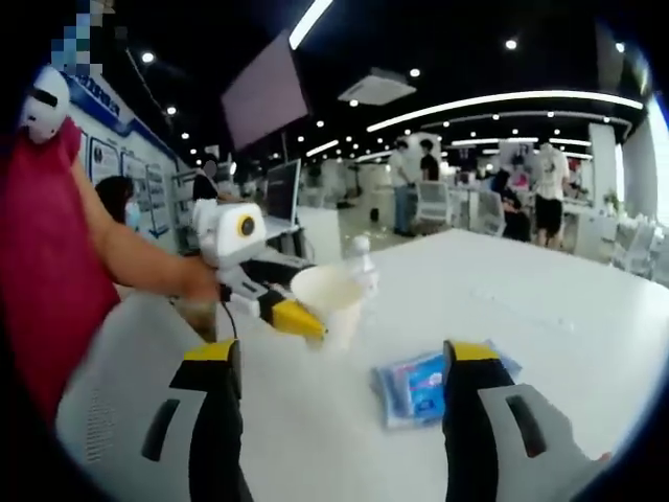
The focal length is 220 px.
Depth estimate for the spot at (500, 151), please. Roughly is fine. 2285 mm.
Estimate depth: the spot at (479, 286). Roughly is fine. 507 mm.
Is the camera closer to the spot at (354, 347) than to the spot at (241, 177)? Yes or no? Yes.
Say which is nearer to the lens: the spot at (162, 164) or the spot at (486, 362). The spot at (486, 362).
